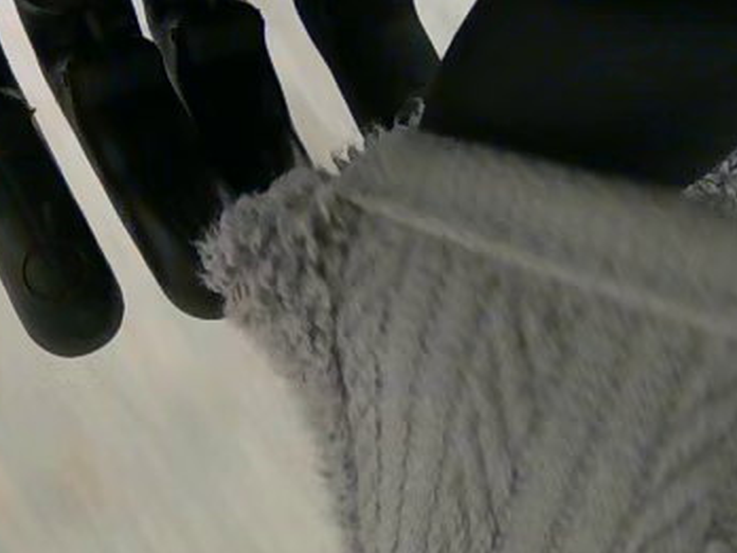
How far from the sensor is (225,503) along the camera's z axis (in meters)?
0.558

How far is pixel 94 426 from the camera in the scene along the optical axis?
55.5cm

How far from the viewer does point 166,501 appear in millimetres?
550

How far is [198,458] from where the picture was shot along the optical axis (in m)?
0.563

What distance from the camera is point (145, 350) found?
22.76 inches

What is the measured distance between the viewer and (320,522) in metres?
0.567

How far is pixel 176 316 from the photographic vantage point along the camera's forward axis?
591 mm

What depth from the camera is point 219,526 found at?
1.811 ft

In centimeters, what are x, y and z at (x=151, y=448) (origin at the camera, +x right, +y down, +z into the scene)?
(-15.0, 11.8, 55.8)

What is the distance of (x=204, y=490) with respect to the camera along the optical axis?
0.557m
